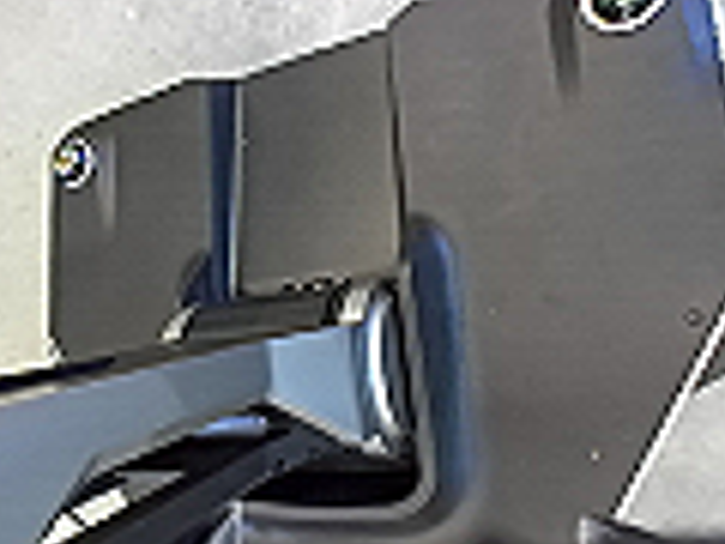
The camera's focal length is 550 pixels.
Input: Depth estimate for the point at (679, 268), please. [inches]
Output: The camera is 14.3 in from the point at (679, 268).
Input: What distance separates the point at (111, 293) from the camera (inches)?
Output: The point at (111, 293) sits about 21.9 in away.
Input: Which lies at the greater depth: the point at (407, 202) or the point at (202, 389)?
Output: The point at (407, 202), I'd say.
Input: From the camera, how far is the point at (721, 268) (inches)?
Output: 14.0 in, roughly.
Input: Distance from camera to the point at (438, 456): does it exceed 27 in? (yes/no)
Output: no
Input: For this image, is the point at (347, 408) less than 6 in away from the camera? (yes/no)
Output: no
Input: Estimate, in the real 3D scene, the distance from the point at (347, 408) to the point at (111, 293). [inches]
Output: Around 13.3 in.
